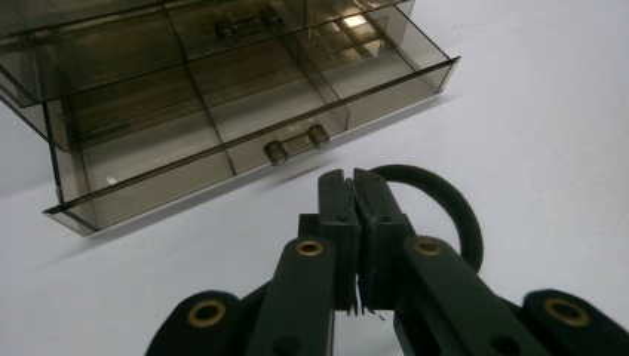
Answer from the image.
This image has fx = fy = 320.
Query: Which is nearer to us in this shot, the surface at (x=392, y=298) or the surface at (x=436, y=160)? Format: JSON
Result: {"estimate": "surface at (x=392, y=298)"}
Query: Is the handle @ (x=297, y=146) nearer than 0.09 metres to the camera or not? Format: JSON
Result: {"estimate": false}
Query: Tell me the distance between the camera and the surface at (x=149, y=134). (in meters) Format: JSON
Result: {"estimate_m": 0.194}
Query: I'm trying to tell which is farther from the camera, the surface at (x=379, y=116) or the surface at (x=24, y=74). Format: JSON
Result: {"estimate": "surface at (x=379, y=116)"}
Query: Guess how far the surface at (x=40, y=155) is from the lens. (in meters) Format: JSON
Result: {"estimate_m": 0.184}
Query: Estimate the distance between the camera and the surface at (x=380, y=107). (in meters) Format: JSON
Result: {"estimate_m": 0.197}
